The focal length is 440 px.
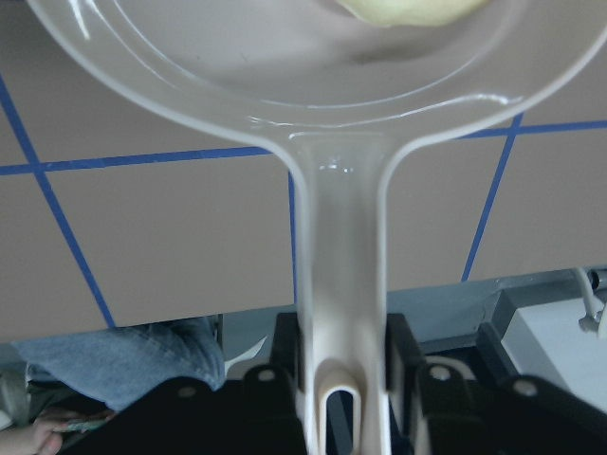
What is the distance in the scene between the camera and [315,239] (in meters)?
0.149

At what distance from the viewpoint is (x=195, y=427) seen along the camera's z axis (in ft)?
0.322

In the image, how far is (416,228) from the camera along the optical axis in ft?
1.785

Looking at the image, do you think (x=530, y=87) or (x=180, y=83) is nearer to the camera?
(x=530, y=87)

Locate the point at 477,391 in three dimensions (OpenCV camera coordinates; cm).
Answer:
(3.9, 3.9, 10.4)

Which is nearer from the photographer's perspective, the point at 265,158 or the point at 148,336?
the point at 265,158

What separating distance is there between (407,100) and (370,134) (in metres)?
0.046

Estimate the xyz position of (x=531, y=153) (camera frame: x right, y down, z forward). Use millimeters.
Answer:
(249, -83, 500)

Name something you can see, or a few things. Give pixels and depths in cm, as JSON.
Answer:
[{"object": "beige dustpan", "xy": [285, 58], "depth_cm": 19.3}]

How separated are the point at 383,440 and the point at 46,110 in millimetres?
376

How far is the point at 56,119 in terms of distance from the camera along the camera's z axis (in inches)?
14.90

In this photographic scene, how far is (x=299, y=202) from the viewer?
15.2 centimetres

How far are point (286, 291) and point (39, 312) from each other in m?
0.292

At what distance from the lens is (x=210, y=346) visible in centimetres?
80.9

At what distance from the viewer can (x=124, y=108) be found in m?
0.382

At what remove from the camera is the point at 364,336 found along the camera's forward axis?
0.146 m

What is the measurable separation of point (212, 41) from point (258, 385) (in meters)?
0.145

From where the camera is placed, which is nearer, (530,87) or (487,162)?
(530,87)
